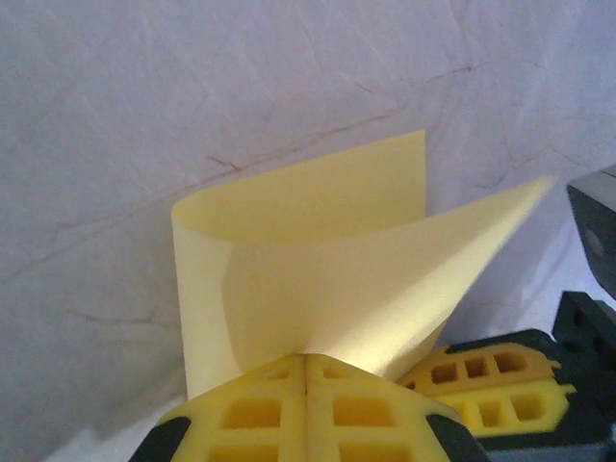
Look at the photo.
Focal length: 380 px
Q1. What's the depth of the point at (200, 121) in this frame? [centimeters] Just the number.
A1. 8.1

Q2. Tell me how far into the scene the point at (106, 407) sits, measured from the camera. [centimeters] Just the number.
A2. 8.4

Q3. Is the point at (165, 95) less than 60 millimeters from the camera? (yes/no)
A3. No

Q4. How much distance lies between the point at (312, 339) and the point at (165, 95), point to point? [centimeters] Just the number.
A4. 6.7

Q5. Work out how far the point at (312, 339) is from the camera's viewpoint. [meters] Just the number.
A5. 0.098

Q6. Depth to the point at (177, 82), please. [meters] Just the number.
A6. 0.077

